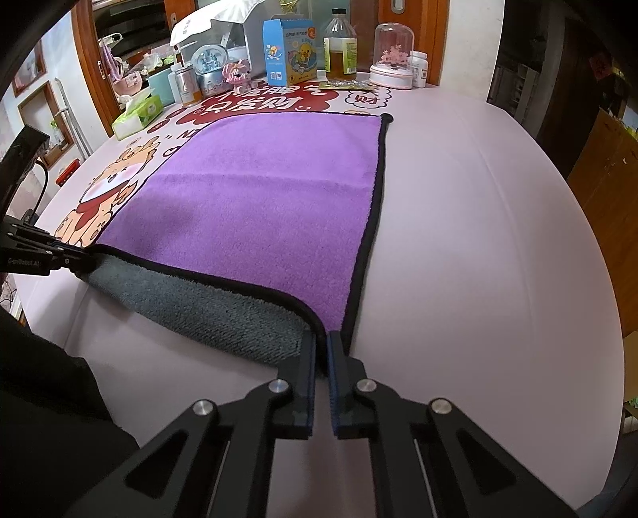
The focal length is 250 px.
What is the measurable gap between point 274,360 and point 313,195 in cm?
14.2

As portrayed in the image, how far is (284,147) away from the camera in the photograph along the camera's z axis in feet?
0.835

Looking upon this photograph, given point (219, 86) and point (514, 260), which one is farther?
point (219, 86)

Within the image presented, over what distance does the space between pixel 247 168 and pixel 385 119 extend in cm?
21.4

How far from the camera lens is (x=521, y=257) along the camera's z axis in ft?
0.553

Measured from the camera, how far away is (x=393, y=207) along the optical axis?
200mm

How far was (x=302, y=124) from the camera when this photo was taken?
0.288 meters

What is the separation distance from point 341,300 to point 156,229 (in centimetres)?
18.8

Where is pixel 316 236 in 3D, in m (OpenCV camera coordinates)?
(-0.002, -0.028, 0.180)

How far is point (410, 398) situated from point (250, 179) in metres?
0.230

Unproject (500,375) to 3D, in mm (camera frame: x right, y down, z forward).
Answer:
(121, 69, 120)

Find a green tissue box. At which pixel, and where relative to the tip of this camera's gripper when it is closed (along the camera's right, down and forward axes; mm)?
(138,116), offset (-439, -418, 240)

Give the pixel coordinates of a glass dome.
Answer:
(393,56)

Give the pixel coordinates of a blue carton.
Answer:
(289, 52)

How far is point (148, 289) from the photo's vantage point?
0.489 ft

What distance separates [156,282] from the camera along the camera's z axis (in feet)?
0.503

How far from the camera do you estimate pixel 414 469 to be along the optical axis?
0.127 ft

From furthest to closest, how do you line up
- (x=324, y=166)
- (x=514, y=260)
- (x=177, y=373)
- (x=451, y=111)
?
(x=451, y=111), (x=324, y=166), (x=514, y=260), (x=177, y=373)

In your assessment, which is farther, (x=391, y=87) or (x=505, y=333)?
(x=391, y=87)

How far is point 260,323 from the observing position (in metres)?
0.131
